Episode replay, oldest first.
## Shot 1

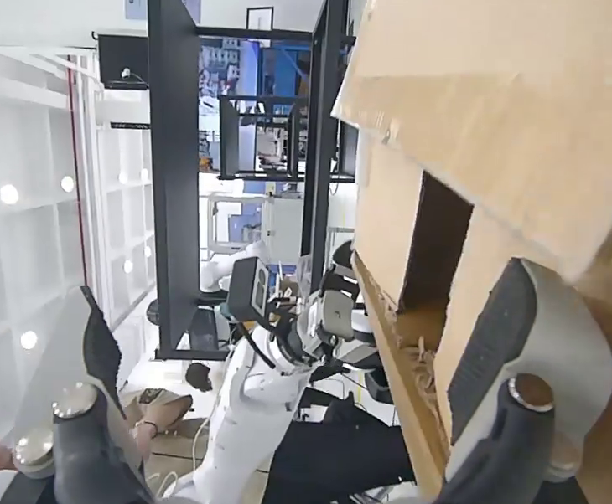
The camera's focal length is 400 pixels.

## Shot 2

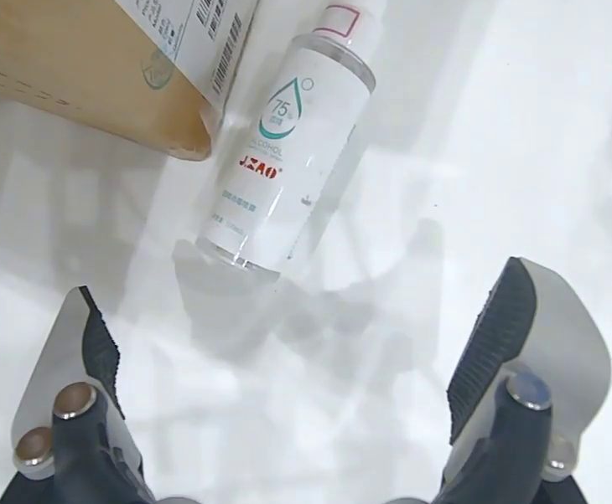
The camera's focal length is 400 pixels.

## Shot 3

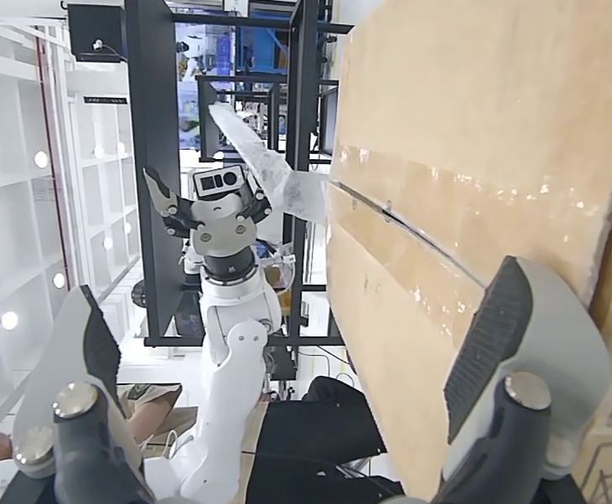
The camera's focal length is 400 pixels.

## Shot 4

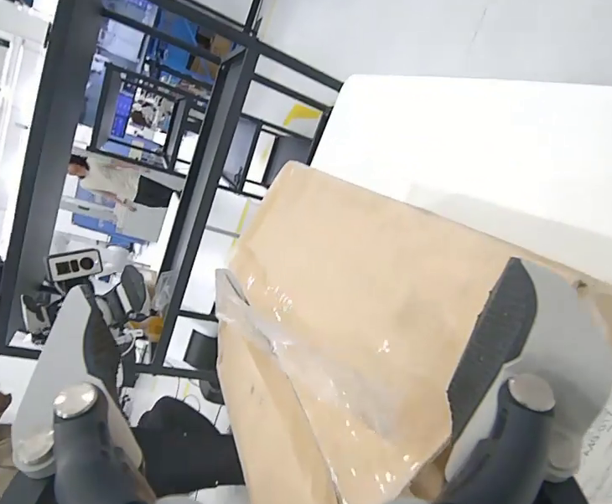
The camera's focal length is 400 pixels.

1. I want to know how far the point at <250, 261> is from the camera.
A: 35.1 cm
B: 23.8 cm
A
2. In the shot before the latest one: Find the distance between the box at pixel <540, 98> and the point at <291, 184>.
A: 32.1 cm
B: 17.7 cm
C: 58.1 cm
A
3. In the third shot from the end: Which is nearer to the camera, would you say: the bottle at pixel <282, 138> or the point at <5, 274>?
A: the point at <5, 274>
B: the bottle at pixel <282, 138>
B
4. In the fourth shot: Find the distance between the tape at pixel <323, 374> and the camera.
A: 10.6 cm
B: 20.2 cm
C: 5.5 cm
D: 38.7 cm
B
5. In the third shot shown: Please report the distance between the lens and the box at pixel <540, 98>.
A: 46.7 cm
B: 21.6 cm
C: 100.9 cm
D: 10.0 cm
D
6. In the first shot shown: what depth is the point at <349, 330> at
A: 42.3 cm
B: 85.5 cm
A
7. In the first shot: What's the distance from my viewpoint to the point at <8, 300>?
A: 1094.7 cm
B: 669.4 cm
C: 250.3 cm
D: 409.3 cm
D
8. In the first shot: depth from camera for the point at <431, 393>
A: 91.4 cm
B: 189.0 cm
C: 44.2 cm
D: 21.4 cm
D
